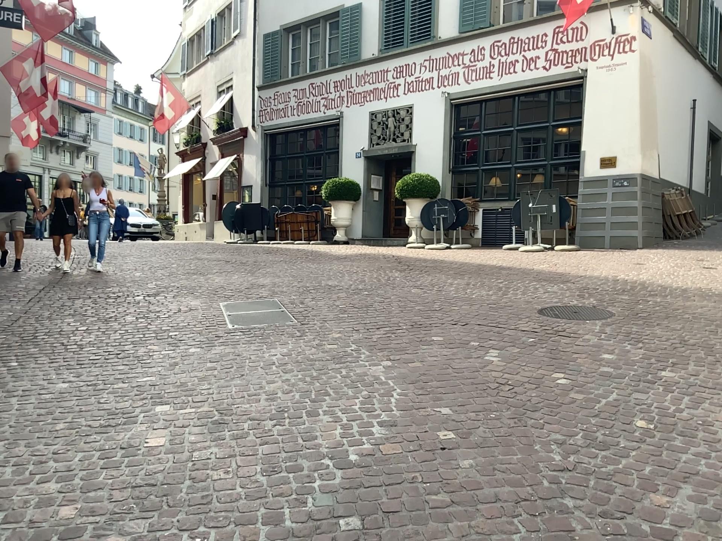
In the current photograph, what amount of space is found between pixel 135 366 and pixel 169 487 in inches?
76.6

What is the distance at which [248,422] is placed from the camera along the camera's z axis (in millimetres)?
3414

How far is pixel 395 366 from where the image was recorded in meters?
4.48

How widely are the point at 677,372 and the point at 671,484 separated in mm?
1728

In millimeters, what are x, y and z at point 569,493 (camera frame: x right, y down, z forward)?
(937, 971, 2623)

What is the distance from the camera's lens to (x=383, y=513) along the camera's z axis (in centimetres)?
247

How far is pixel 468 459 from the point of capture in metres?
2.94

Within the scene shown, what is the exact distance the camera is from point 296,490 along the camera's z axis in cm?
266

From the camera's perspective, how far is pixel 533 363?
452cm

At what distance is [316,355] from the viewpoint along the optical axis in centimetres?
477

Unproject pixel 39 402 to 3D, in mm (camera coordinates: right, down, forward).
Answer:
(-1962, 822, 3736)

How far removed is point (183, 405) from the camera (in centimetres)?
368

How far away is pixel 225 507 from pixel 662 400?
2.68 meters

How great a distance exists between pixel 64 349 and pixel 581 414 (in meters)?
3.91

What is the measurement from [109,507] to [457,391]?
2.20m

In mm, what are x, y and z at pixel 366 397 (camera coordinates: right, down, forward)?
(73, 803, 3812)

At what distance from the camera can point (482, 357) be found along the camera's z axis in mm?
4695
